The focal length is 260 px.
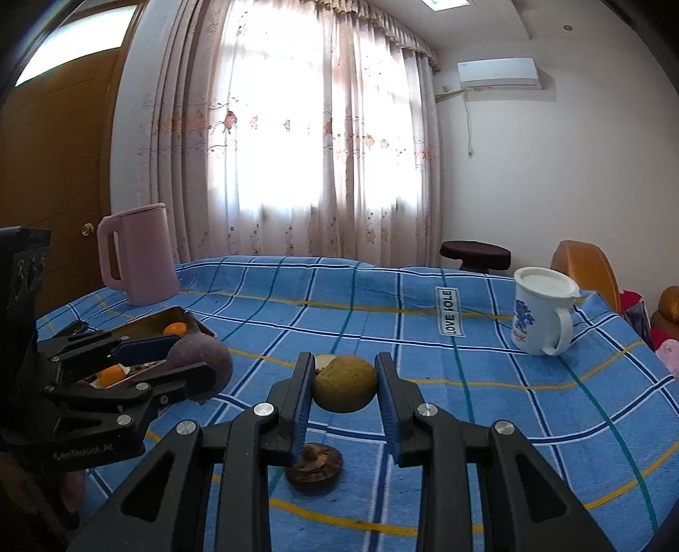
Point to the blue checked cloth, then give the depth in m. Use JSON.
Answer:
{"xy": [424, 339], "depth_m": 0.330}

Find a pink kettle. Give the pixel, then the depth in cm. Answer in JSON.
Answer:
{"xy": [138, 254], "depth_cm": 42.6}

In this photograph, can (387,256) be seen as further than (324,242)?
Yes

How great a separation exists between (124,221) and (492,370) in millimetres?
686

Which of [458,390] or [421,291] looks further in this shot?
[421,291]

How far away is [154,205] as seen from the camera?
0.426 metres

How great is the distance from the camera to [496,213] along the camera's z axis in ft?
6.609

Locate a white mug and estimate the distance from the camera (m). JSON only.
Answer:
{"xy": [541, 316], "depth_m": 0.250}

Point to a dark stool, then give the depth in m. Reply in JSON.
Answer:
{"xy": [475, 253], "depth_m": 1.784}

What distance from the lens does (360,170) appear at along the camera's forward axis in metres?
1.560

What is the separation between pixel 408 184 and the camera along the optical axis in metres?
2.001

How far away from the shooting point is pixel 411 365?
0.277 m

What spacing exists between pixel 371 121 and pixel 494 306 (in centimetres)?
171.0

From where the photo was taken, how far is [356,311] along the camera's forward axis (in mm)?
409

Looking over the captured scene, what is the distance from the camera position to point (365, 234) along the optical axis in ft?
5.763

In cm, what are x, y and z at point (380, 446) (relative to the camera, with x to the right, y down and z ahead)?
(3.0, 12.0, 17.7)

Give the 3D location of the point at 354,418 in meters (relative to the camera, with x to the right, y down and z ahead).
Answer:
(0.011, 0.110, 0.209)

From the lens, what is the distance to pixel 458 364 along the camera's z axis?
0.274 meters

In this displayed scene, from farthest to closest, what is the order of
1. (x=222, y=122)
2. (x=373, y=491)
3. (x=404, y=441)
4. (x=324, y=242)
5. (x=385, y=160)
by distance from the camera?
(x=385, y=160)
(x=324, y=242)
(x=222, y=122)
(x=373, y=491)
(x=404, y=441)

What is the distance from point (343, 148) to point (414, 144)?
33.99 inches

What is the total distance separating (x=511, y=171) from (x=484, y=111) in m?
0.652
